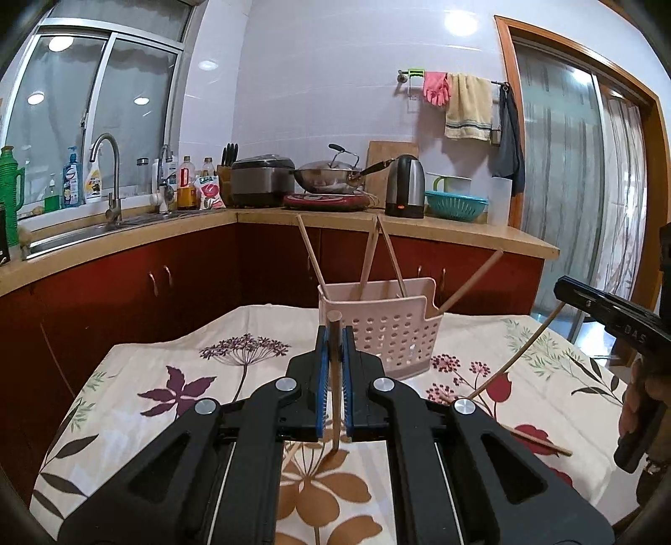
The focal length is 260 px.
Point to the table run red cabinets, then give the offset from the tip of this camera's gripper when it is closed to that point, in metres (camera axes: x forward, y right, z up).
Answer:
(189, 273), offset (0.609, -0.472, 0.027)

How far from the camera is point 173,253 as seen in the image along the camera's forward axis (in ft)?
2.20

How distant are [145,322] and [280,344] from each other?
1.477ft

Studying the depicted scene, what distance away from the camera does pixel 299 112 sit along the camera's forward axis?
1290mm

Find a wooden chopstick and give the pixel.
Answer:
[334, 394]

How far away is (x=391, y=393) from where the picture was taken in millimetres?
75

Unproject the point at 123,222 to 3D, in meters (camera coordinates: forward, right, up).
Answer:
(0.727, -0.808, 0.184)

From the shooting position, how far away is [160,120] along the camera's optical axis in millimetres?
1080

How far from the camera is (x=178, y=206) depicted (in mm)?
1065

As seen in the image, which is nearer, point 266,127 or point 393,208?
point 393,208

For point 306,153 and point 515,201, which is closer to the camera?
point 515,201

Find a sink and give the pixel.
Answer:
[84, 235]

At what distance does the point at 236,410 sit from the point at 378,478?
238 mm

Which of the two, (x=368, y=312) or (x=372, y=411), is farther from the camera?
(x=368, y=312)

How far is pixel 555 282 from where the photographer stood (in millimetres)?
1242

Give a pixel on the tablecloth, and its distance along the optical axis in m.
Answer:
[176,377], 0.328 m

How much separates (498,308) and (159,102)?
1957 millimetres

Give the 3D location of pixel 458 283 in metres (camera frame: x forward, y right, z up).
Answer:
(0.722, 0.370, -0.039)

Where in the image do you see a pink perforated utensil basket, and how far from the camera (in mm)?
(390, 331), 334 mm

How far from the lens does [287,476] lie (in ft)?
0.68

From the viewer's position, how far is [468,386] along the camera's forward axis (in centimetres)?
34.7

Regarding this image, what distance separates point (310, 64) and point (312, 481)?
5.731ft
